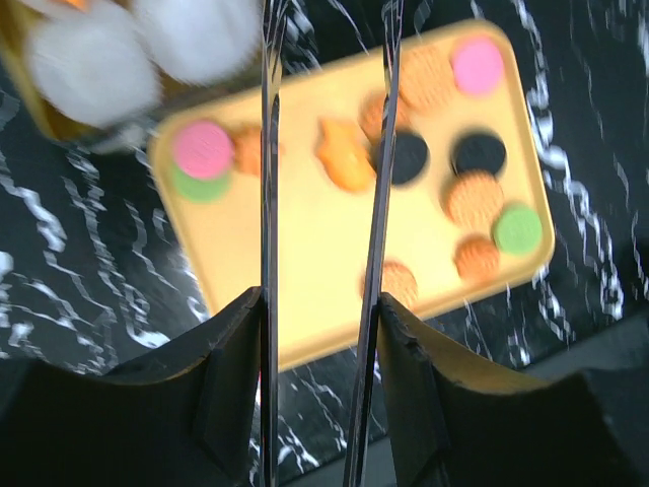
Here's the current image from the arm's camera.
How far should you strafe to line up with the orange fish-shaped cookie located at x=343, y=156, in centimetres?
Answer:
1.4 centimetres right
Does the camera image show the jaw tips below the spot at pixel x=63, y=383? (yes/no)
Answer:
no
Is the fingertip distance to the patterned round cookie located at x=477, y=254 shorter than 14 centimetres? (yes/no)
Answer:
no
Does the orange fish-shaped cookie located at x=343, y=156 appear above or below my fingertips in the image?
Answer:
above
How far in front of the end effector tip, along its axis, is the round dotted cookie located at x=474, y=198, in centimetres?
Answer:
16.3 centimetres
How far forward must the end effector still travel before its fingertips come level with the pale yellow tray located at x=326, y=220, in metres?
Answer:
0.152 metres
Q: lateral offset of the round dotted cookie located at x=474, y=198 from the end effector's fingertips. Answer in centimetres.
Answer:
12.4 centimetres right
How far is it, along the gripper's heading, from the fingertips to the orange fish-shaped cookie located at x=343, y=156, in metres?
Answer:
0.177 metres
